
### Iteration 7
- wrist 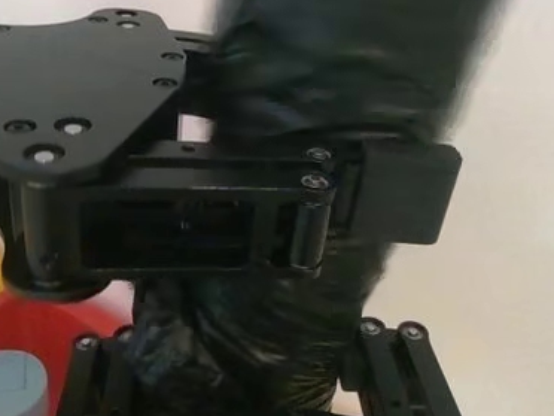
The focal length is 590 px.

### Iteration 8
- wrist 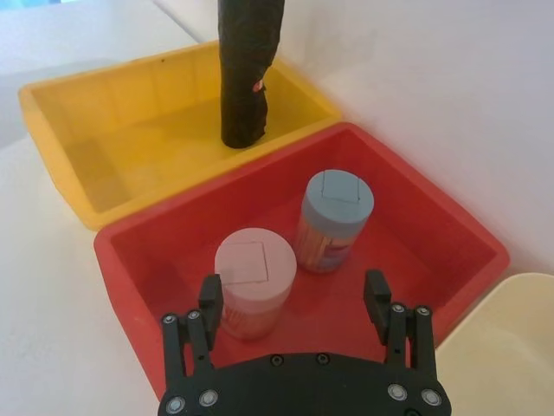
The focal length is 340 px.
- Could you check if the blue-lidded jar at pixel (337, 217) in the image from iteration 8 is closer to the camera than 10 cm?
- no

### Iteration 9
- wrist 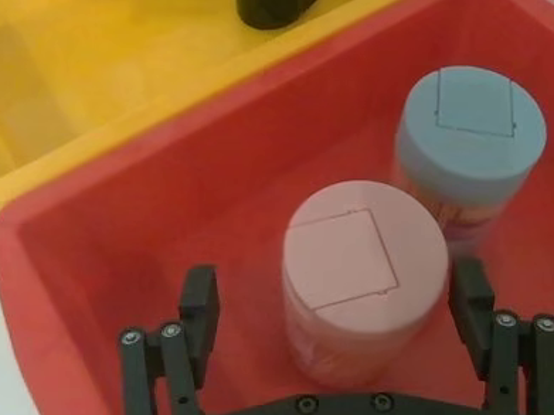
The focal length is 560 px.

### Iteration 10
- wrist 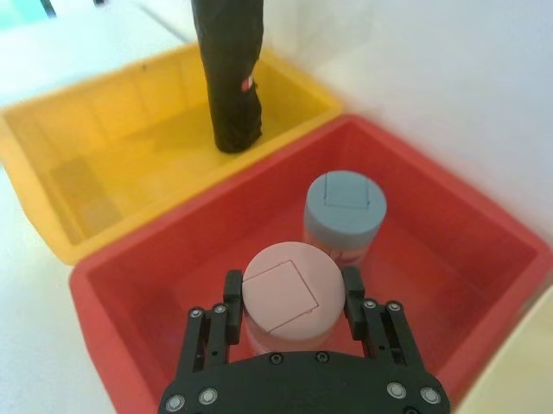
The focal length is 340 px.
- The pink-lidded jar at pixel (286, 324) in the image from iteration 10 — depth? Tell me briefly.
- 15.3 cm or so.
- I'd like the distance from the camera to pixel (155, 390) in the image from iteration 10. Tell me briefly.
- Depth: 16.4 cm.
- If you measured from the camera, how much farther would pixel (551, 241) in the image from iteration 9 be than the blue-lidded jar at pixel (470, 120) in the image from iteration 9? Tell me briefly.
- Close to 6.6 cm.
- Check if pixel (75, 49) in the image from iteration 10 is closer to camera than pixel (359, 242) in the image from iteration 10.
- no
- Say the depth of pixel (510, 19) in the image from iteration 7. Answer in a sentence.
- I'd say 23.9 cm.
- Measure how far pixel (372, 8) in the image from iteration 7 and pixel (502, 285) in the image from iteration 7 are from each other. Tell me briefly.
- Roughly 21.4 cm in a straight line.
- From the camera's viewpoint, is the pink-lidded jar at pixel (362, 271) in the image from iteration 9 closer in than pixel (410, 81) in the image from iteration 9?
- yes
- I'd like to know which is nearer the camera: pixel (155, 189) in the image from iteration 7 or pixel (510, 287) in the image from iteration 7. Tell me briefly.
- Pixel (155, 189) in the image from iteration 7, I think.
